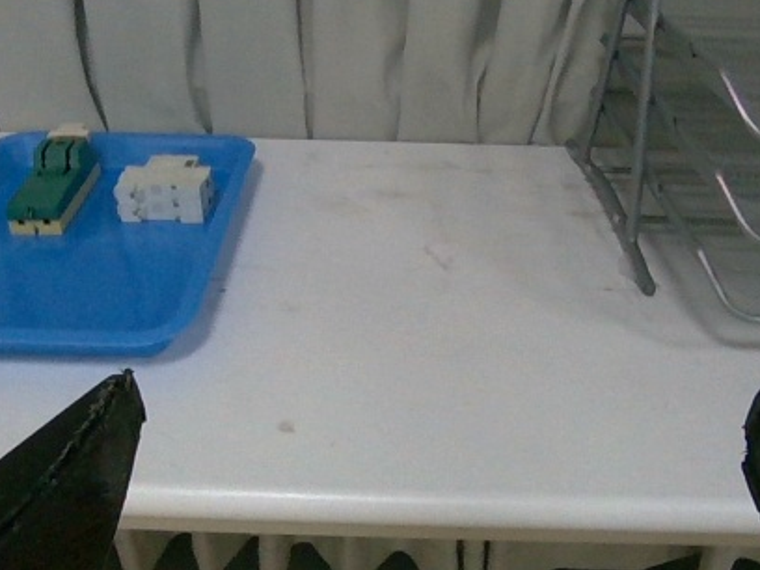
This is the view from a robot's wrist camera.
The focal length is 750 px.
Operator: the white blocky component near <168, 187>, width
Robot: 8.3 cm
